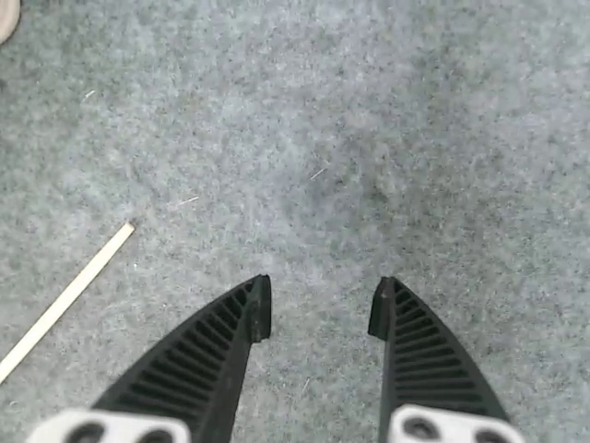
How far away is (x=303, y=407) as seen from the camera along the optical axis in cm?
17.6

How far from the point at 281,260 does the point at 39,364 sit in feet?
0.364

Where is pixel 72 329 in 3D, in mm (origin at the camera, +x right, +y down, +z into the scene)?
(-98, 45, 175)

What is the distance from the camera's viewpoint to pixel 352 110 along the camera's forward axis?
176mm

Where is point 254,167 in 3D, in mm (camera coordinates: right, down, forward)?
(-21, -23, 176)

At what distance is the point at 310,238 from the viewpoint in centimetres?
17.6

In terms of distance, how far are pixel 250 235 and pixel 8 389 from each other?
12.1cm

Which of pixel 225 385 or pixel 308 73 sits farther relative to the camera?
pixel 308 73

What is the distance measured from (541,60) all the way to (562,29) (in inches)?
0.65

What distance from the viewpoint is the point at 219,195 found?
0.577 feet

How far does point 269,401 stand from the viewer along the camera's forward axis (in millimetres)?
176

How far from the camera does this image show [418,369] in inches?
3.58

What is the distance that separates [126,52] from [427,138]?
0.435 ft

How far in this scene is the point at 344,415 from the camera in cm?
17.6

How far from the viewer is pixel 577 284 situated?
0.585ft

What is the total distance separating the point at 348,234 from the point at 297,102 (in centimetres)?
6.0

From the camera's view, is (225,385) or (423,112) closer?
(225,385)

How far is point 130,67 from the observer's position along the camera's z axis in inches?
6.97

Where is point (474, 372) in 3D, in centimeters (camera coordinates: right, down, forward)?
(3.6, 3.2, 8.8)

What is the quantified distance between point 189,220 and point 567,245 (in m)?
0.161

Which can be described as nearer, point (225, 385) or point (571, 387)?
point (225, 385)
